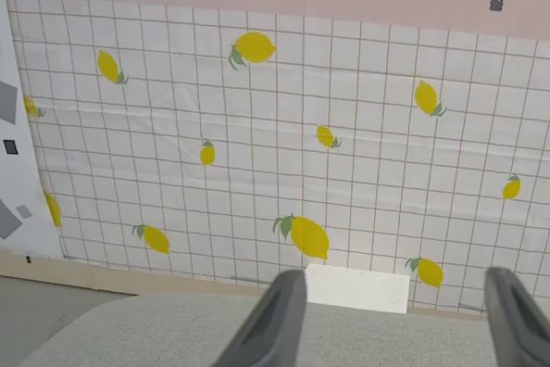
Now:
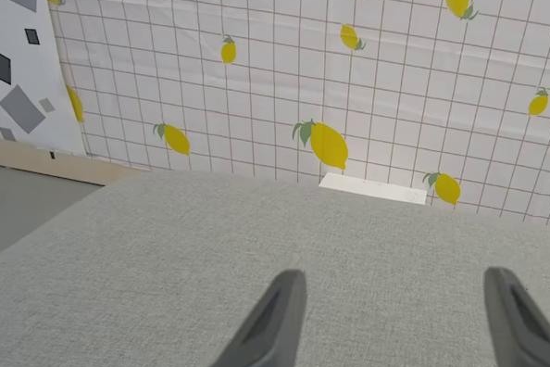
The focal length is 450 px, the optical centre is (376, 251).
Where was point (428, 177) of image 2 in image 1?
[410, 262]
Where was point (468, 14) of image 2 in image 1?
[438, 111]
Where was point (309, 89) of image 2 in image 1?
[288, 185]
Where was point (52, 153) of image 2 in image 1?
[28, 257]
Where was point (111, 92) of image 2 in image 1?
[90, 196]
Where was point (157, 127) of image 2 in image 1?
[137, 228]
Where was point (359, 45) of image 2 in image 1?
[335, 143]
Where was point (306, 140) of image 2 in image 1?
[286, 233]
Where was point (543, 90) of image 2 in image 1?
[514, 176]
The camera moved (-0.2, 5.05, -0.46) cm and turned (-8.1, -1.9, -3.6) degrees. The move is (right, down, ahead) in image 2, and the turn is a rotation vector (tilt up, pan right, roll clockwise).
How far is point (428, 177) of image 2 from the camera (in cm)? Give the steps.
In image 1: (410, 262)
Lens distortion: small
Corrected for the turn = (410, 262) rotated by (8.1, 1.9, 3.6) degrees = (427, 201)
Shift in y = 201 - 177 = 24 px
Pixels from centre = 201 - 251 = -50 px
Depth = (focal length × move down - pixels from centre × move ahead) / shift = (450 × 5.05 - (-50) × (-0.46)) / 24 = (2272.5 - 23) / 24 = 2249.5 / 24 = 93.7 cm
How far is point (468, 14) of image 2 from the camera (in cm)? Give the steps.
In image 1: (438, 111)
Lens distortion: small
Corrected for the turn = (438, 111) rotated by (8.1, 1.9, 3.6) degrees = (469, 42)
Shift in y = 42 - 14 = 28 px
Pixels from centre = 42 - 251 = -209 px
Depth = (focal length × move down - pixels from centre × move ahead) / shift = (450 × 5.05 - (-209) × (-0.46)) / 28 = (2272.5 - 96.14) / 28 = 2176.36 / 28 = 77.7 cm
